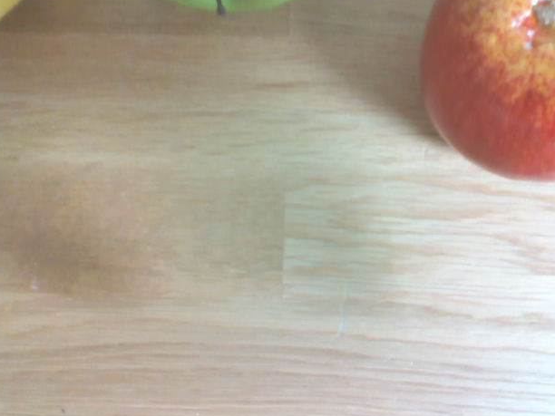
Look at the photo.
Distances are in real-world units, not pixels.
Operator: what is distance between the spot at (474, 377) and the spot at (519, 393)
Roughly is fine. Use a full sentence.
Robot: Going straight from the spot at (474, 377) to the spot at (519, 393) covers 2 cm.
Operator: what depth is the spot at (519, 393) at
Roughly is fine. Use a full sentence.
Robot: The estimated depth of the spot at (519, 393) from the camera is 21 cm.
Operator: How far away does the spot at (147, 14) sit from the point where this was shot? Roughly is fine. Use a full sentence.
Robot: The spot at (147, 14) appears at a camera distance of 22 cm.
